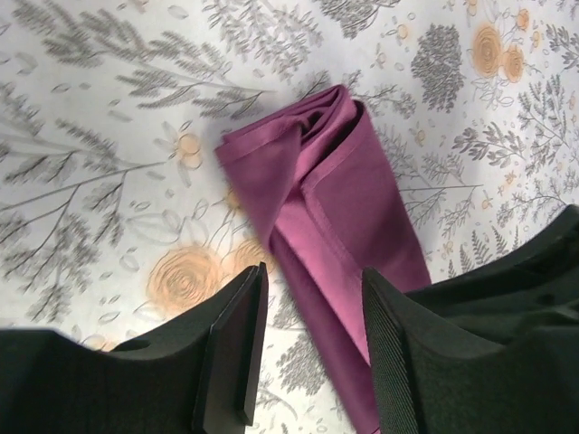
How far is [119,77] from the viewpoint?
0.179 m

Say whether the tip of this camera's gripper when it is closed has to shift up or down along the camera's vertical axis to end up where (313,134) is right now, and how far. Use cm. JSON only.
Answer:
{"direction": "up", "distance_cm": 6.4}

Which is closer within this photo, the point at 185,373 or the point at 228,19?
the point at 185,373

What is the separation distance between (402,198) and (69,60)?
0.196 metres

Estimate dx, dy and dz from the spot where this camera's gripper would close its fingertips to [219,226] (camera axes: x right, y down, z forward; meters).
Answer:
(-0.046, -0.015, 0.065)

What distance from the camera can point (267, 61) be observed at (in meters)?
0.212

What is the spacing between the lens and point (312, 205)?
8.64 inches

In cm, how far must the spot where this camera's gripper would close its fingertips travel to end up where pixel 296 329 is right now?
11.6

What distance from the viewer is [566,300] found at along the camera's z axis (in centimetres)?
16.9

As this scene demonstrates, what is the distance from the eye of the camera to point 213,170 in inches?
8.16

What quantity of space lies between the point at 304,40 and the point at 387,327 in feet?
0.606

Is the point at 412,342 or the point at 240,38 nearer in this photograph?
the point at 412,342

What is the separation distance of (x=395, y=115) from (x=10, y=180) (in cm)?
21.9

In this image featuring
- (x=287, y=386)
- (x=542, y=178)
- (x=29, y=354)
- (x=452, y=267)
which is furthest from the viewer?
(x=542, y=178)

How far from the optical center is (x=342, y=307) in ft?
0.790

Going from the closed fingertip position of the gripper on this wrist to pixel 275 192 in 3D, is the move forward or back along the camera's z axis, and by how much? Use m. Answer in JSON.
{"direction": "forward", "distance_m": 0.053}

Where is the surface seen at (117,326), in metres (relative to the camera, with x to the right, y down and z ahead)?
(-0.084, 0.054, 0.196)

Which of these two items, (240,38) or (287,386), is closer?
(240,38)

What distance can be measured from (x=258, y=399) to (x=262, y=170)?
0.146 m

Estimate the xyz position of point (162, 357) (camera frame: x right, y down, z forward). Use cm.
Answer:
(-1.8, 2.0, 5.5)

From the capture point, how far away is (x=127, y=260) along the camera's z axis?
0.635ft

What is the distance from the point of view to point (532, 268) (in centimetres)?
20.4

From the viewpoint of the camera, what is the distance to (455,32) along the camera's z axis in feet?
0.924

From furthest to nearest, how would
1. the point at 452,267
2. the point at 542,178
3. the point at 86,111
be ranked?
the point at 542,178
the point at 452,267
the point at 86,111

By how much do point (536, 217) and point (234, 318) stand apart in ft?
1.317

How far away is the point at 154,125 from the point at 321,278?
12.4cm

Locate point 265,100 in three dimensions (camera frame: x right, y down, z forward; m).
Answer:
(-0.013, -0.064, 0.216)
